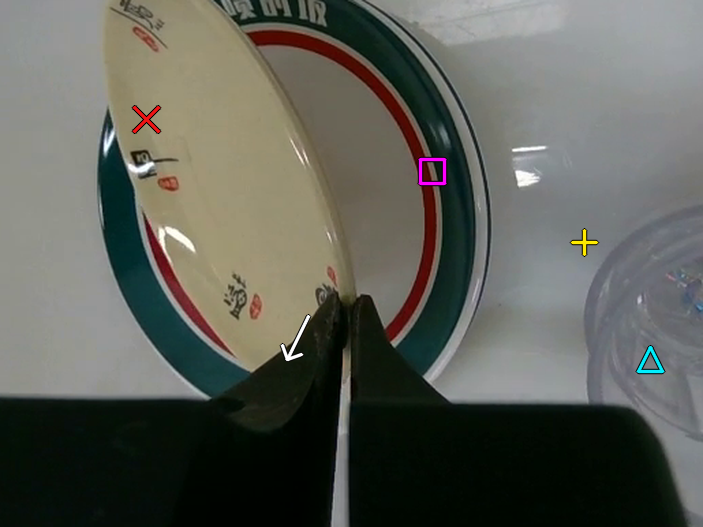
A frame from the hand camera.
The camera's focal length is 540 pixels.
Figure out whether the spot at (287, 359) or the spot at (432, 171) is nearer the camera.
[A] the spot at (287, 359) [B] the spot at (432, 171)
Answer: [A] the spot at (287, 359)
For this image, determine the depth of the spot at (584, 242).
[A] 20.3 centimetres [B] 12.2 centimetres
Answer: [A] 20.3 centimetres
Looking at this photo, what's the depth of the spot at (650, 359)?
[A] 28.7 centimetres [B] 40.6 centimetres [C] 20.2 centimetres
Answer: [C] 20.2 centimetres
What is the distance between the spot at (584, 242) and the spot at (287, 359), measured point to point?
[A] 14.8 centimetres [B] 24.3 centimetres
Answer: [A] 14.8 centimetres
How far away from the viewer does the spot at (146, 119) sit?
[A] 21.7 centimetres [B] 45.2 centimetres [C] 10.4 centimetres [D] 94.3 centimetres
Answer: [A] 21.7 centimetres
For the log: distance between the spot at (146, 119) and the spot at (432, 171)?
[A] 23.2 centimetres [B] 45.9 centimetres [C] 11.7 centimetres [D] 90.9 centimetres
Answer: [C] 11.7 centimetres
